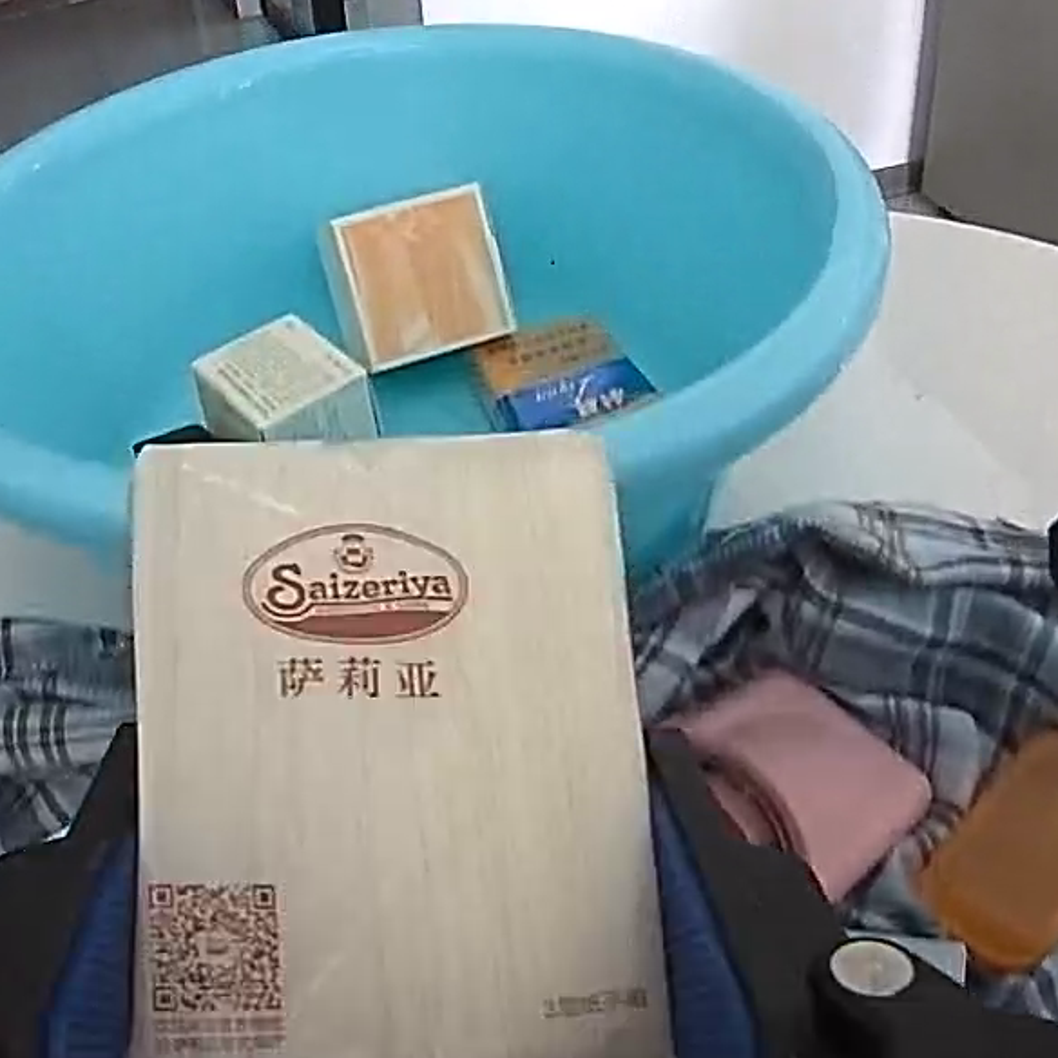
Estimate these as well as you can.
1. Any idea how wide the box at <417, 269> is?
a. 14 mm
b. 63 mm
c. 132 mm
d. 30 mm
b.
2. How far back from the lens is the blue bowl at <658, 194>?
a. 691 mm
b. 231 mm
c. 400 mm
c.
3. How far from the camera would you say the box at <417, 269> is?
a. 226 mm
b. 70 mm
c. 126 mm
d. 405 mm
d.
